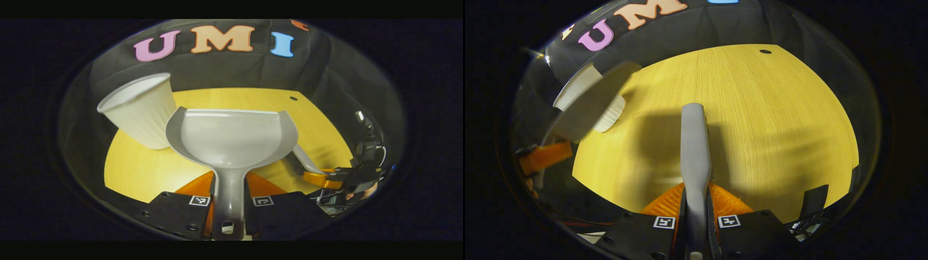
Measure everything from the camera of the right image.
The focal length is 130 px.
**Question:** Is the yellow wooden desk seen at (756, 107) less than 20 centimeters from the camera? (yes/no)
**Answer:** No.

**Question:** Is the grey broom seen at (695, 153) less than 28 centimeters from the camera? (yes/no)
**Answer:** Yes.

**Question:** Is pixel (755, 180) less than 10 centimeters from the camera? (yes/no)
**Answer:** No.

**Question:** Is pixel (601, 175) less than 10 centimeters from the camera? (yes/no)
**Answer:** No.

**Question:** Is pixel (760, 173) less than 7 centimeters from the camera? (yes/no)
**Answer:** No.

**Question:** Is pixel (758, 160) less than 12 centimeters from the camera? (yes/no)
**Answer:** No.

